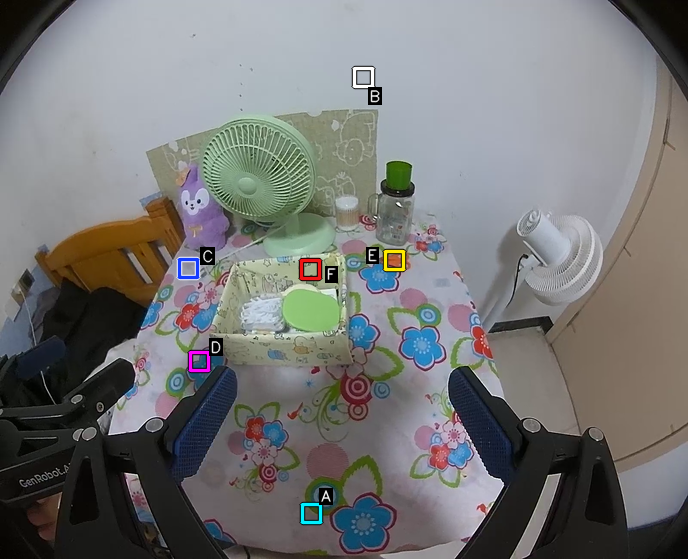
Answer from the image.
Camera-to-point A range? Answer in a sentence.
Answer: I'd say 0.260 meters.
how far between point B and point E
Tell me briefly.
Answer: Straight line: 0.419 meters.
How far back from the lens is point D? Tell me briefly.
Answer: Maybe 0.418 meters.
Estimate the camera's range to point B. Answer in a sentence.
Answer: I'd estimate 0.421 meters.
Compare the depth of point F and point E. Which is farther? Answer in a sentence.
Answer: That would be point E.
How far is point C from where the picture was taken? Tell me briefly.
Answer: About 0.584 meters from the camera.
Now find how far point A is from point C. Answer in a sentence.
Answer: It's about 0.593 meters.
